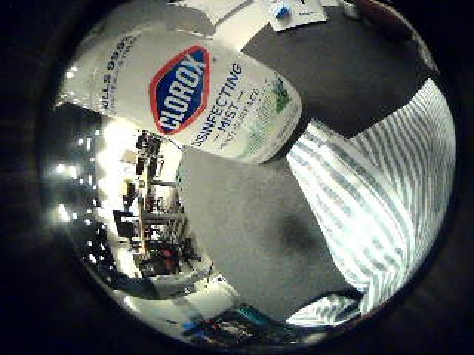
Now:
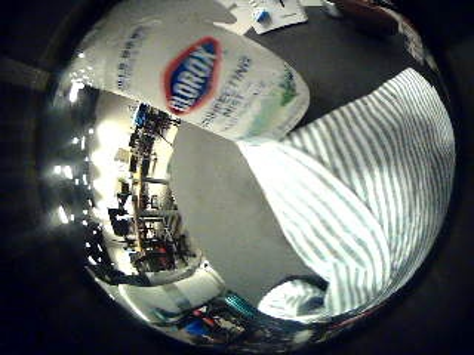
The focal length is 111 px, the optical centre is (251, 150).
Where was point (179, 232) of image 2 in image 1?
[185, 235]
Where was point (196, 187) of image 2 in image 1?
[210, 201]
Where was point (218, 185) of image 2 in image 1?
[241, 202]
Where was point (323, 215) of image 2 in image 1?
[372, 233]
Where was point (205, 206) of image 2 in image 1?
[222, 224]
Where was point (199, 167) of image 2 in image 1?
[214, 178]
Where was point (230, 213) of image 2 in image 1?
[257, 236]
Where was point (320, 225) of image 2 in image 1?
[367, 244]
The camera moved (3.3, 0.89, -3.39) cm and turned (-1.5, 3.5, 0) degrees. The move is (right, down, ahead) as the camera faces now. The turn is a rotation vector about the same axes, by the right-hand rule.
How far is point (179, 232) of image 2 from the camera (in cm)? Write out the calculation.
Same point in image 1: (185, 235)
Lens distortion: too large to triangulate
Depth ~ 142.7 cm
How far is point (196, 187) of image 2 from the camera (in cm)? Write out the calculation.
Same point in image 1: (210, 201)
Lens distortion: too large to triangulate
Depth ~ 21.5 cm
